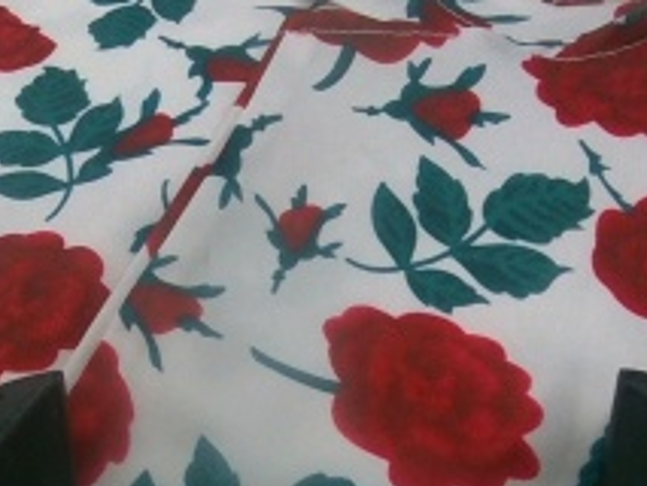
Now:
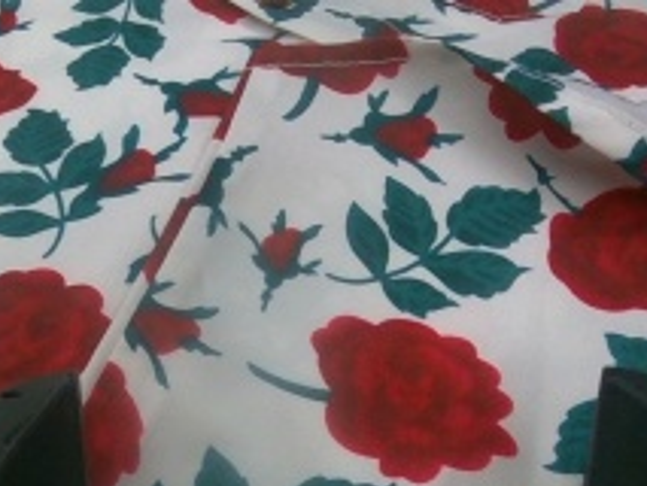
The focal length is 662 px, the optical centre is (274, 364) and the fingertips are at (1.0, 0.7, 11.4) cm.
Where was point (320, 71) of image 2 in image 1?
[357, 39]
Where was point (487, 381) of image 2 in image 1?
[516, 385]
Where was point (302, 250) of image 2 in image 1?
[321, 230]
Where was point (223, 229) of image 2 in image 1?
[237, 201]
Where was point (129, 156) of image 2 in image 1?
[147, 120]
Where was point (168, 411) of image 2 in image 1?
[161, 396]
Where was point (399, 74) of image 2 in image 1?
[444, 44]
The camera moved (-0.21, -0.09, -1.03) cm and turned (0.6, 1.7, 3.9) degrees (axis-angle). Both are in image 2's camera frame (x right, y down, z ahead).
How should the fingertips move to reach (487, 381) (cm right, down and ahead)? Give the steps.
Match in image 1: (516, 385)
Lens distortion: small
Corrected for the turn = (516, 385) rotated by (-0.6, -1.7, -3.9) degrees = (495, 376)
Parallax in x = 495 - 487 = 8 px, too small to triangulate
Estimated depth ~ 12.2 cm
Right of the camera = (x - centre x) * depth / focal length = (487 - 274) * 12.2 / 662 = 3.9 cm
Down from the camera = (y - centre y) * depth / focal length = (381 - 364) * 12.2 / 662 = 0.3 cm
From the fingertips = (right, down, depth) - fingertips = (3.9, 0.3, 12.2) - (1.0, 0.7, 11.4) = (2.9, -0.4, 0.8) cm
Between the fingers? maybe
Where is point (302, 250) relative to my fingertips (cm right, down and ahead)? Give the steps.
Match in image 1: (321, 230)
Lens distortion: small
Corrected for the turn = (321, 230) rotated by (-0.6, -1.7, -3.9) degrees = (292, 235)
Parallax in y = 235 - 250 = -15 px
Pixels from centre = 235 - 364 = -129 px
Depth = (focal length * move down - pixels from centre * move ahead) / parallax = (662 * (-0.09) - (-129) * (-1.03)) / (-15) = (-59.58 - 132.87) / (-15) = -192.45 / (-15) = 12.8 cm
Right of the camera = (x - centre x) * depth / focal length = (302 - 274) * 12.8 / 662 = 0.5 cm
Down from the camera = (y - centre y) * depth / focal length = (250 - 364) * 12.8 / 662 = -2.2 cm
From the fingertips = (right, down, depth) - fingertips = (0.5, -2.2, 12.8) - (1.0, 0.7, 11.4) = (-0.5, -2.9, 1.4) cm
Between the fingers? no
